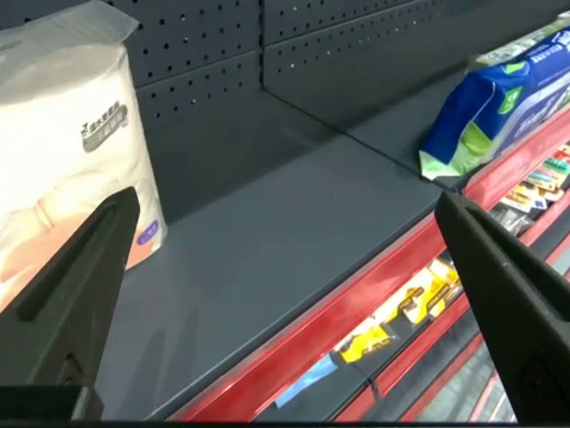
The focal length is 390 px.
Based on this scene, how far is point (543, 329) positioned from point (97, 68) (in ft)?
0.742

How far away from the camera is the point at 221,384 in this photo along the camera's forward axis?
0.815 ft

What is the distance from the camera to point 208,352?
25.9 cm

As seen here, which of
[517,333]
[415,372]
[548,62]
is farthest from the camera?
[415,372]

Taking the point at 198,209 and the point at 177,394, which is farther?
the point at 198,209

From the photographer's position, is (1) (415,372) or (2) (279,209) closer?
(2) (279,209)

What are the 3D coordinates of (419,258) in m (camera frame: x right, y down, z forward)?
(0.120, 0.040, 0.360)

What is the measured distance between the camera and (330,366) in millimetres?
652

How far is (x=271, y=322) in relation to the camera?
0.905ft

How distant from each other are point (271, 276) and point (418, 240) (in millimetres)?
140

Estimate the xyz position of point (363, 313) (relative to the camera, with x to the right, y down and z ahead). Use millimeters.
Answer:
(64, 81, 323)

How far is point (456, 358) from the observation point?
103.2 centimetres

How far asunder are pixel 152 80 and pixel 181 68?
0.038 meters

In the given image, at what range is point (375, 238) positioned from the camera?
337 millimetres

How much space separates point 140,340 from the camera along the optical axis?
265mm

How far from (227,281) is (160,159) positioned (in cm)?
18.3

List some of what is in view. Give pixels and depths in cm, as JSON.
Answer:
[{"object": "blue wipes pack", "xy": [517, 101], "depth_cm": 34.0}, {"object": "white tissue-roll pack", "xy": [1, 178], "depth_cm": 19.7}, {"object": "bare grey shelf board", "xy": [273, 202], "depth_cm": 36.8}]

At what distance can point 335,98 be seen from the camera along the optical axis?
0.524m
